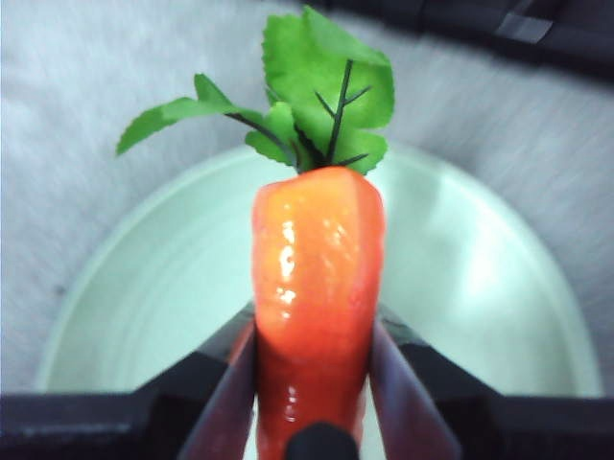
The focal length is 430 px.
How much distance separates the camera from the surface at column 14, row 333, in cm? 22.4 cm
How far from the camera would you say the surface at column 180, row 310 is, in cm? 21.1 cm
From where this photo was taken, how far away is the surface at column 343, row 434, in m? 0.086 m
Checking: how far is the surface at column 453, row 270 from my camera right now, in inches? 7.6 in
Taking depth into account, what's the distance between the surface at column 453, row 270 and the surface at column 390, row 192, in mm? 50 mm
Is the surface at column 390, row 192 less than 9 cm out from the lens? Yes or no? No
